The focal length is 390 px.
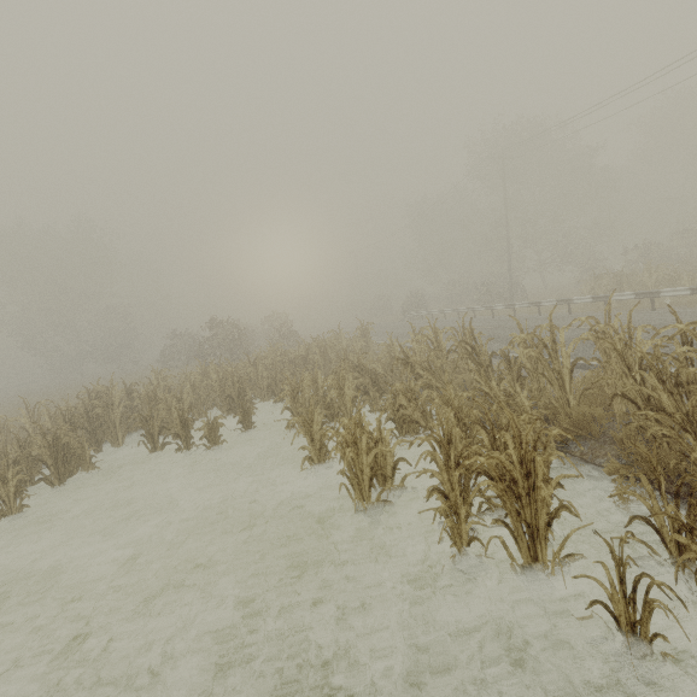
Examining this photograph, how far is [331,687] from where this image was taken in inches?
146

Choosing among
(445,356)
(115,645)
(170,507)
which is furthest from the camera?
(445,356)

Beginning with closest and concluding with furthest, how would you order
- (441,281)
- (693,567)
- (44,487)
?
(693,567), (44,487), (441,281)

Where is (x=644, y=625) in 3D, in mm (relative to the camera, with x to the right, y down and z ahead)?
(2198, 2049, 2930)

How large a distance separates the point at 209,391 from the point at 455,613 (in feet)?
35.9

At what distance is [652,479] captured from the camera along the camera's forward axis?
4.76m

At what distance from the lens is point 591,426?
5818 millimetres

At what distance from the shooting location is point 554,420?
6.48 meters

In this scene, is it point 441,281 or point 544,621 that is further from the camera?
point 441,281

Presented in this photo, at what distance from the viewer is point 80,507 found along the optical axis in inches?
346

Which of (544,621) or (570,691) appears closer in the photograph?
(570,691)

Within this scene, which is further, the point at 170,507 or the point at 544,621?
the point at 170,507

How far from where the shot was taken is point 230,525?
7.05 m

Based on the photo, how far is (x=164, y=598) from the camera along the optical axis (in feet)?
17.8

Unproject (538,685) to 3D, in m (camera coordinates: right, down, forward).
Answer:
(1.60, 2.82, 3.34)

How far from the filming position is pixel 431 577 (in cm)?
481

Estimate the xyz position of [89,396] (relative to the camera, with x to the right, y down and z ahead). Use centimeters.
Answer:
(-836, 152, 1260)

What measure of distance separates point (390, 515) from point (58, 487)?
834 centimetres

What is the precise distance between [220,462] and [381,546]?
234 inches

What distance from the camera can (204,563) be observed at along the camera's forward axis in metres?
6.04

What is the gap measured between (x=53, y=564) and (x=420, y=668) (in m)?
6.58
